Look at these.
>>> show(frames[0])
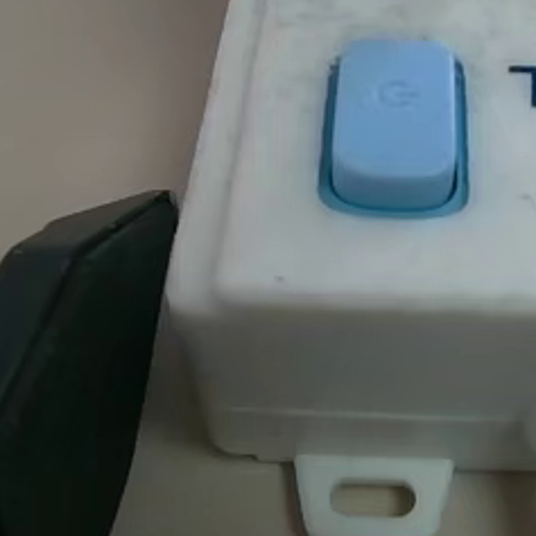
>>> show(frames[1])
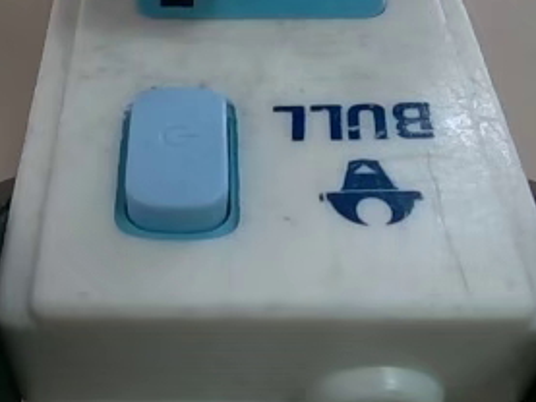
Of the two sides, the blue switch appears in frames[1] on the left.
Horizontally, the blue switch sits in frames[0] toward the right.
